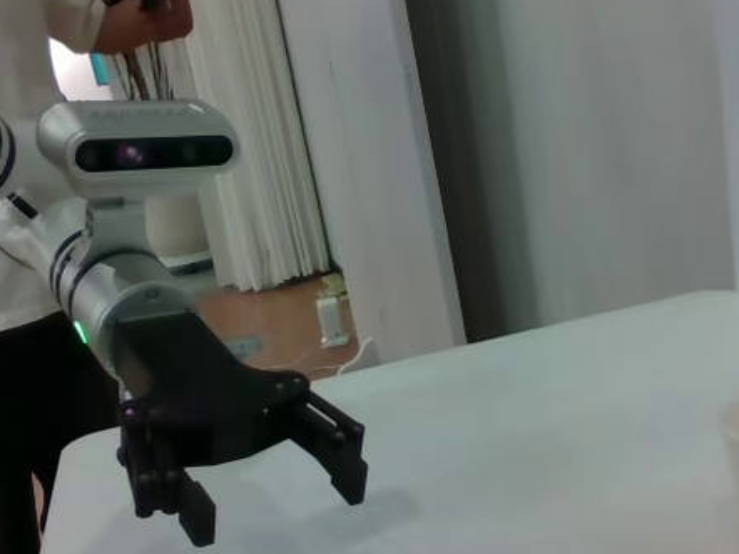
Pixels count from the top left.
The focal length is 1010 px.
Question: How far back from the lens is the point at (x=355, y=27)?
[1] 16.8 ft [2] 8.0 ft
Answer: 2

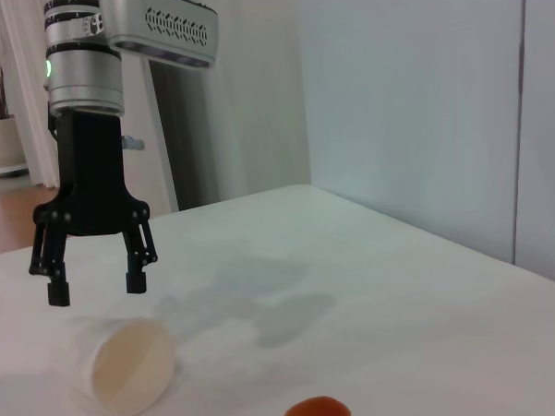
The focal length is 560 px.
Question: How far back from the lens is the stain at pixel (x=317, y=413)?
[1] 0.8 ft [2] 1.3 ft [3] 0.3 ft [4] 0.5 ft
Answer: 2

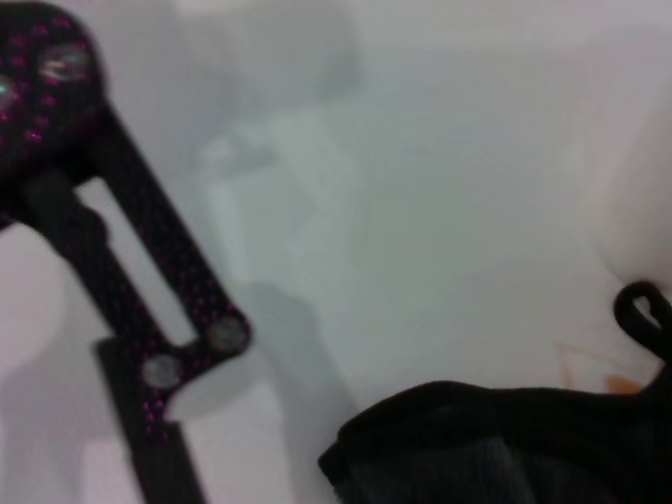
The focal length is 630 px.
Question: How far back from the lens is the point at (x=415, y=67)?
[1] 0.5 ft [2] 0.8 ft
Answer: 2

